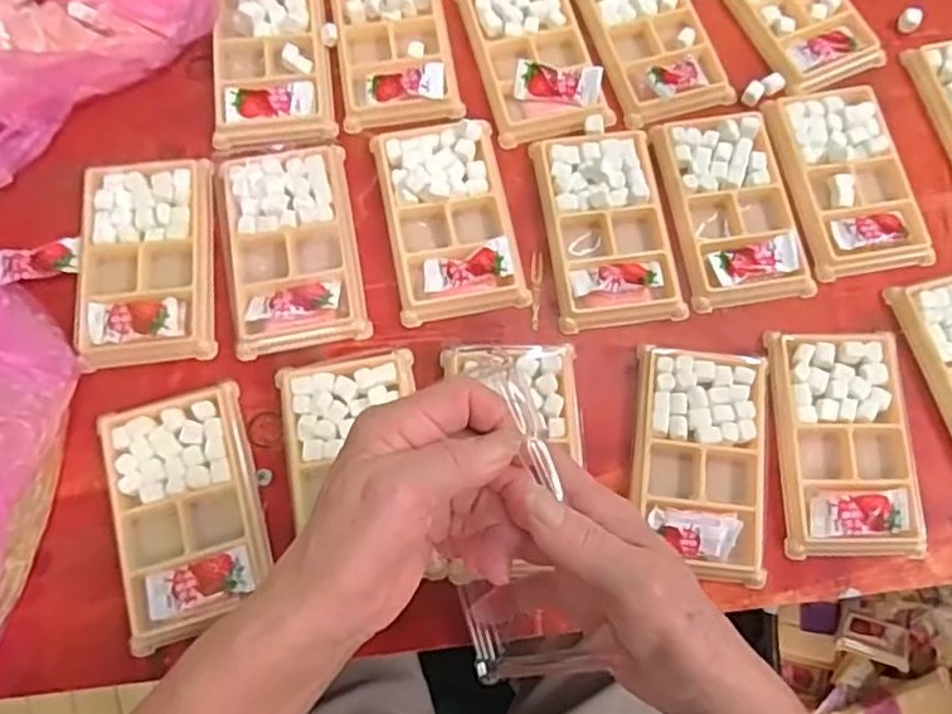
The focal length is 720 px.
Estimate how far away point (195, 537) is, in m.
0.402
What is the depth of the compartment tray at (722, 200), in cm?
47.7
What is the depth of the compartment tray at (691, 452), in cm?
42.5
